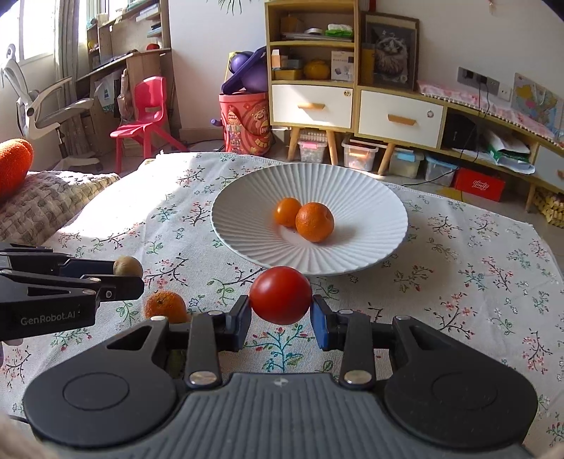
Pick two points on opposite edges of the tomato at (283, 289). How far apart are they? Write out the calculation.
Actual size: about 3.0 cm
Edge pixels: (268, 321), (294, 269)
Apparent size = sqrt((294 - 268)^2 + (321 - 269)^2) = 58 px
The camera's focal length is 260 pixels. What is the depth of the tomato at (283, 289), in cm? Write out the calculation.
Depth = focal length * actual size / apparent size = 260 * 3.0 / 58 = 13.4 cm
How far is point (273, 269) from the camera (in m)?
0.14
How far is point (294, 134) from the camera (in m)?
1.16
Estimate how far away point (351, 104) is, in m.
0.95
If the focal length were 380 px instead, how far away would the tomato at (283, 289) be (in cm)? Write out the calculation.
Depth = focal length * actual size / apparent size = 380 * 3.0 / 58 = 19.7 cm
